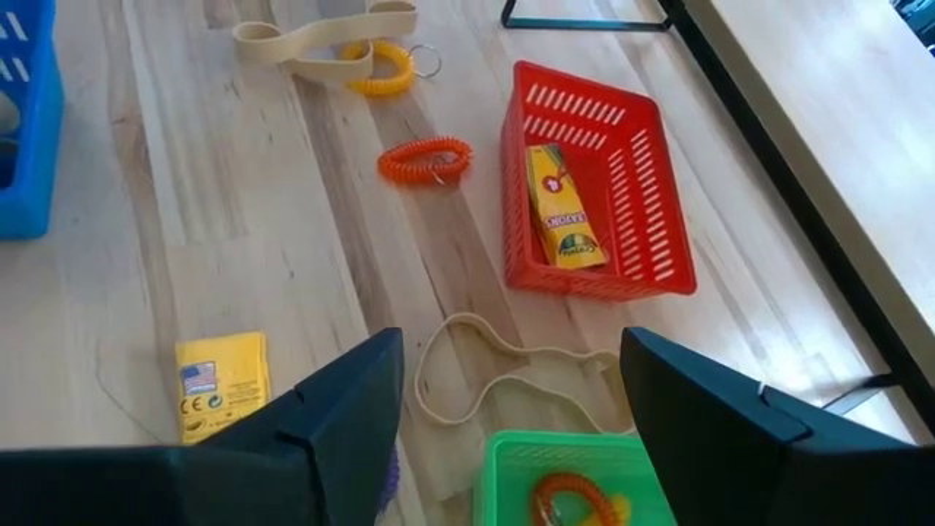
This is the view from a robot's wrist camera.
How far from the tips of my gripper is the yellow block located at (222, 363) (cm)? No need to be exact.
17 cm

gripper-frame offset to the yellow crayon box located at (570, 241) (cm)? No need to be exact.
5 cm right, 4 cm down, 20 cm forward

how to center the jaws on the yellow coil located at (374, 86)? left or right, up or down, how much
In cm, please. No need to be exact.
8 cm left, 5 cm up

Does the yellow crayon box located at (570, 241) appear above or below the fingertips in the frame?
Above

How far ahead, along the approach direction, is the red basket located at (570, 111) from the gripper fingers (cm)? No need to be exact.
26 cm

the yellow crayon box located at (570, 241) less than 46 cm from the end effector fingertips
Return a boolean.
True

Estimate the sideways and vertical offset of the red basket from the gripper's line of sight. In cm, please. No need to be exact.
6 cm right, 4 cm up

